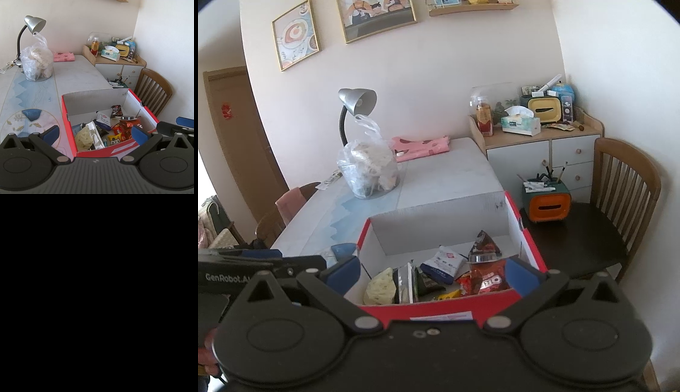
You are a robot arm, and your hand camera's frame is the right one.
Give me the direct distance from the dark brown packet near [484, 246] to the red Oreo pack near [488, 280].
13 cm
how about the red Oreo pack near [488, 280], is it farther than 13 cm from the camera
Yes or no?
yes
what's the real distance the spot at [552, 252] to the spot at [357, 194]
74 cm
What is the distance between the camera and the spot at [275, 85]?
96 cm
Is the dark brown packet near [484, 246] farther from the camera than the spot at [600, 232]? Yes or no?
no
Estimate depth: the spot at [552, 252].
74 cm
